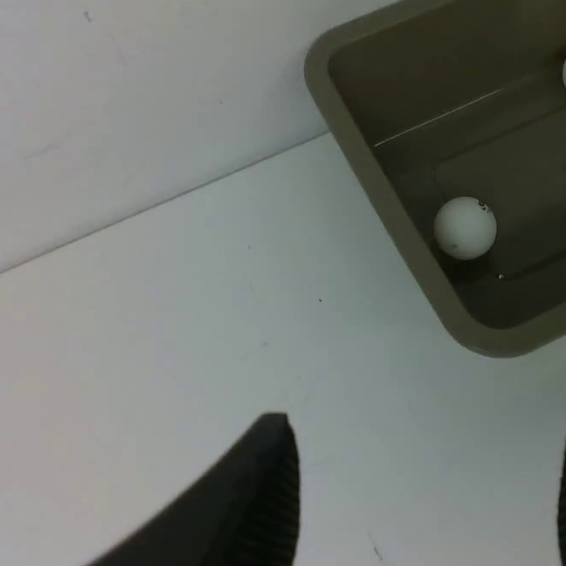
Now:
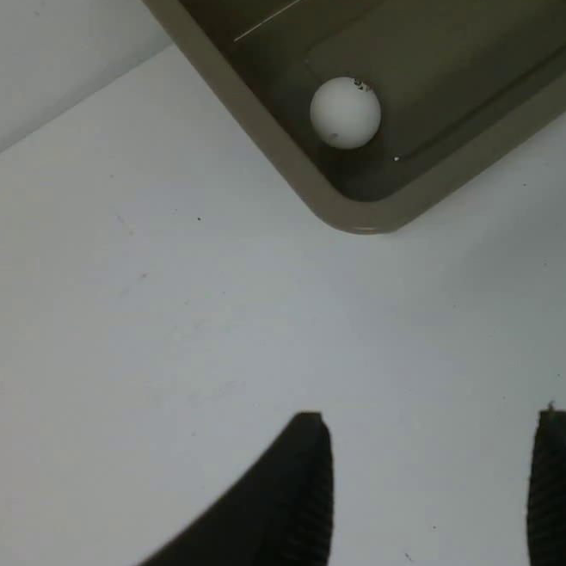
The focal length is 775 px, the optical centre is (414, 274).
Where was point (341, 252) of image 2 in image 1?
[441, 353]
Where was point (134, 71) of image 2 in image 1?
[281, 156]
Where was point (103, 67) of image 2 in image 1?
[255, 148]
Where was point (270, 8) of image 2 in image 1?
[409, 121]
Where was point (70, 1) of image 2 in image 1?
[249, 94]
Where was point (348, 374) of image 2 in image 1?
[434, 468]
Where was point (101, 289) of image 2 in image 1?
[224, 348]
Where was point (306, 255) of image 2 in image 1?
[410, 351]
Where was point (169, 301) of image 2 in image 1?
[283, 370]
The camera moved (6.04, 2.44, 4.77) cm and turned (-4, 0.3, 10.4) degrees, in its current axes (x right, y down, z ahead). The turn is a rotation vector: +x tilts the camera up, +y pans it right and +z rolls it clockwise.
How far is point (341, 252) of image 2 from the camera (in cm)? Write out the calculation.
Same point in image 1: (441, 353)
Lens distortion: small
With the camera's turn undone = (441, 353) rotated by (4, -0.3, -10.4) degrees = (446, 293)
Parallax in x = 446 - 341 = 105 px
Pixels from centre = 446 - 414 = 32 px
Depth = (focal length * move right - pixels from centre * move ahead) / parallax = (775 * 6.04 - 32 * 4.77) / 105 = (4681 - 152.64) / 105 = 4528.36 / 105 = 43.1 cm
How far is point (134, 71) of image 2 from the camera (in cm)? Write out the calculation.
Same point in image 1: (281, 156)
Lens distortion: small
With the camera's turn undone = (281, 156) rotated by (4, -0.3, -10.4) degrees = (251, 127)
Parallax in x = 251 - 134 = 117 px
Pixels from centre = 251 - 414 = -163 px
Depth = (focal length * move right - pixels from centre * move ahead) / parallax = (775 * 6.04 - (-163) * 4.77) / 117 = (4681 - (-777.51)) / 117 = 5458.51 / 117 = 46.7 cm
